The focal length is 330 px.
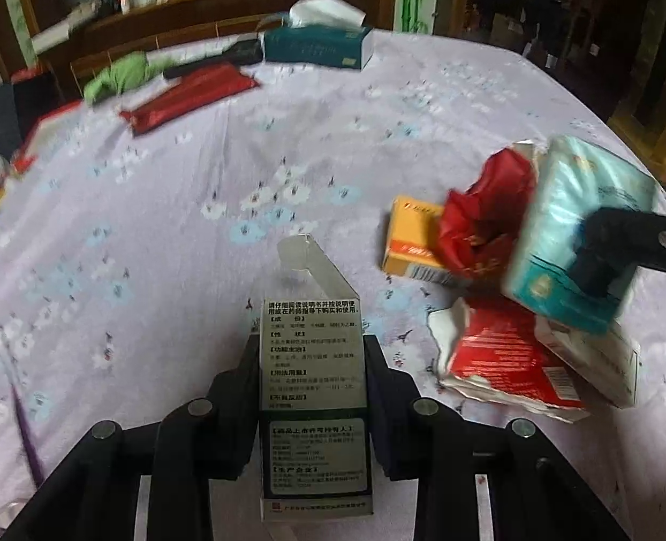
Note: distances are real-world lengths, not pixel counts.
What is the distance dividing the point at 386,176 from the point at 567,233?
6.75 inches

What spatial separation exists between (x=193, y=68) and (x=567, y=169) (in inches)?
19.03

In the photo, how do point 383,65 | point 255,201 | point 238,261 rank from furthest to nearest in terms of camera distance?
point 383,65 > point 255,201 > point 238,261

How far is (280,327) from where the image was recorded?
0.350ft

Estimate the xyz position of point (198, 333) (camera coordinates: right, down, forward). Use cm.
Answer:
(-7.8, 3.7, 17.9)

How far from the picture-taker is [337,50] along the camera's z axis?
37.3cm

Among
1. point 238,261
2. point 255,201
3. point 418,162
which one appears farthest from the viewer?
point 418,162

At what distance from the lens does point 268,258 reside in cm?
21.0

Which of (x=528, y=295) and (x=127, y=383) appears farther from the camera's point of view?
(x=127, y=383)

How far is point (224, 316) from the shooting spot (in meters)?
0.186

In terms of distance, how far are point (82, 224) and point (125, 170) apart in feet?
0.237

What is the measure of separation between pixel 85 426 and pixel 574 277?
10.31 inches

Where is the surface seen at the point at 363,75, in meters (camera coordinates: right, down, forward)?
(0.044, -0.259, 0.384)

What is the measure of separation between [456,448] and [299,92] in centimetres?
38.5

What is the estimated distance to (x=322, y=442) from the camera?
0.294 ft

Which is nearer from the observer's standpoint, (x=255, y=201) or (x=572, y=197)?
(x=572, y=197)

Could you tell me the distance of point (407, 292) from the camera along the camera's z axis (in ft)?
0.653

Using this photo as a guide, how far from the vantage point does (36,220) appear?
9.03 inches

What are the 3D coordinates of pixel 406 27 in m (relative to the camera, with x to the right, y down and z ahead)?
(0.289, -0.895, 0.955)

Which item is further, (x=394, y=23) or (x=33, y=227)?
(x=394, y=23)

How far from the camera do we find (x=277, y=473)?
8.5 centimetres

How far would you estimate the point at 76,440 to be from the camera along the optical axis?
13.1 cm

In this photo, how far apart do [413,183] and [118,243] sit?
0.240 m
